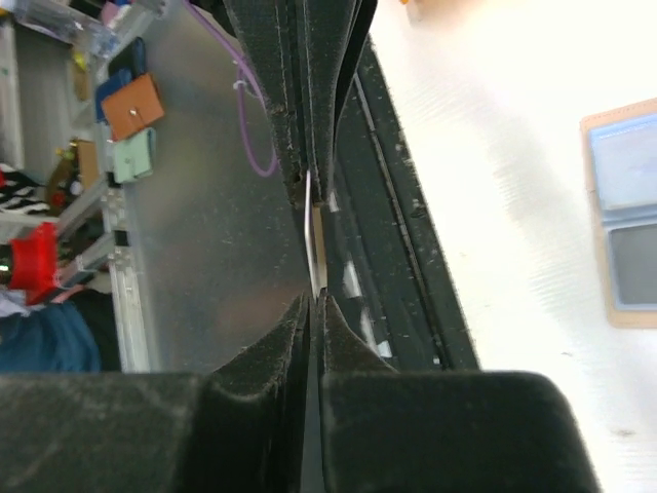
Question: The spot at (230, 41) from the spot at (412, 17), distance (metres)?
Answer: 0.284 m

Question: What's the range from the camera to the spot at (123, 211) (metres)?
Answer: 0.736 m

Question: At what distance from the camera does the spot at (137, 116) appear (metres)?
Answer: 0.670 m

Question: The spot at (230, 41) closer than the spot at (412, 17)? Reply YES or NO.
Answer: NO

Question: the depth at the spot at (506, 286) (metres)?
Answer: 0.336 m

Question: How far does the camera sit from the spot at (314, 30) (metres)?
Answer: 0.099 m

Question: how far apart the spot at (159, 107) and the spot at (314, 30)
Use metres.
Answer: 0.650 m

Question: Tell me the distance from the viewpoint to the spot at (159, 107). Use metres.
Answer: 0.658 m

